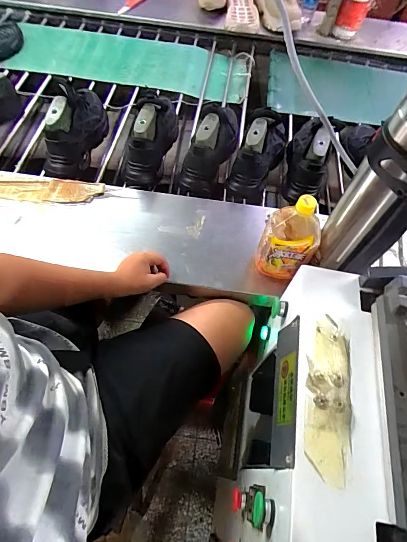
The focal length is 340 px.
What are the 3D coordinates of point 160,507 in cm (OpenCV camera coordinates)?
(-14.3, 79.5, 113.8)

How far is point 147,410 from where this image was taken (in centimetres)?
57.1

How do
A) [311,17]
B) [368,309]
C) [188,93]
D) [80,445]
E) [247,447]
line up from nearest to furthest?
1. [80,445]
2. [368,309]
3. [247,447]
4. [188,93]
5. [311,17]

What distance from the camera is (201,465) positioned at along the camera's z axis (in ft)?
3.99

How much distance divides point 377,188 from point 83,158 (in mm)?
747

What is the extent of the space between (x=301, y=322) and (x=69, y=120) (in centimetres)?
75.0

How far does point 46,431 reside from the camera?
13.17 inches

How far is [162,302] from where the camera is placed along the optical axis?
1.26m

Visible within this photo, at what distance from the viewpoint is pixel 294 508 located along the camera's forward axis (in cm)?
40.2

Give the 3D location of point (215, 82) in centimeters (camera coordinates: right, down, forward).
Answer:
(4.6, -69.7, 125.3)

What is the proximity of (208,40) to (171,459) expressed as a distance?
5.429ft

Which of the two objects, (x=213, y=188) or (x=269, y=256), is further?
(x=213, y=188)

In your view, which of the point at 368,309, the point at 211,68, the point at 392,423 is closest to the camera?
the point at 392,423

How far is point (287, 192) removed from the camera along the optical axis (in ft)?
2.97

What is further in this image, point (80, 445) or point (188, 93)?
point (188, 93)

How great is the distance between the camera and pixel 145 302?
1.52 meters

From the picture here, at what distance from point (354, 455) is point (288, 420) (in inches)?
3.50

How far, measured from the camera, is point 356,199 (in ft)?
1.83

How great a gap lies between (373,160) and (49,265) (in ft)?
1.72

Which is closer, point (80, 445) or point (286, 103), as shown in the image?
point (80, 445)

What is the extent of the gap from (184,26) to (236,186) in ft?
3.12

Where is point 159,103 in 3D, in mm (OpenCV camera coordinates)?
(-111, -417, 842)

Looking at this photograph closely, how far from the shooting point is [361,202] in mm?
554
